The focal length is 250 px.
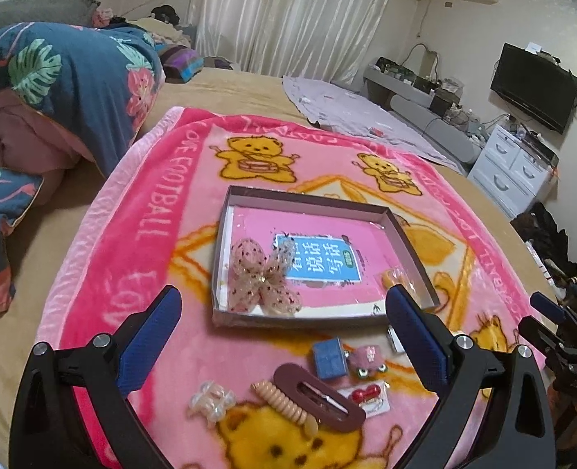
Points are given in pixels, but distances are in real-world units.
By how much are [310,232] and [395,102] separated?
94.76 inches

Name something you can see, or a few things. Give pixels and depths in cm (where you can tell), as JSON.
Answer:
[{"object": "folded floral quilt", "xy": [49, 81]}, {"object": "beige spiral tie", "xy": [282, 401]}, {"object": "sheer spotted bow", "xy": [262, 280], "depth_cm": 29.3}, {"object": "pink clip", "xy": [366, 360], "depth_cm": 23.6}, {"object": "TV", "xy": [534, 85]}, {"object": "maroon hair clip", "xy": [319, 397], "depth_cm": 20.4}]

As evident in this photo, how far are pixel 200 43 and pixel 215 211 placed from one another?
2.517m

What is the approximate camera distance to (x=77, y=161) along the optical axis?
1.259 feet

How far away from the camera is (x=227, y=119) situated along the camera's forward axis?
0.612 meters

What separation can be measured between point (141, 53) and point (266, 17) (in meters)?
2.252

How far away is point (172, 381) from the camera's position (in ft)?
0.649

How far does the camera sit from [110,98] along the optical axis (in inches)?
11.52

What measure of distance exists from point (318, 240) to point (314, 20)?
106.43 inches

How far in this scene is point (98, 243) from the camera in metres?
0.284

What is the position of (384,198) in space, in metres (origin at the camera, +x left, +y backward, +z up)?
(-0.226, -0.563, 0.083)

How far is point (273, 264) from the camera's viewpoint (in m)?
0.306

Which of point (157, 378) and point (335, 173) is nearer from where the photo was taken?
point (157, 378)

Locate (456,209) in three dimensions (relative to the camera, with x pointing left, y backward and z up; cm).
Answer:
(-50.4, -63.5, 6.6)

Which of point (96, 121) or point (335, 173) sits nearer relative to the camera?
point (96, 121)

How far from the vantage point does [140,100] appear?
0.383m

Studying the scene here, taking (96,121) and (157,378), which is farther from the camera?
(96,121)

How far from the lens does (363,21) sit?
1.952 meters
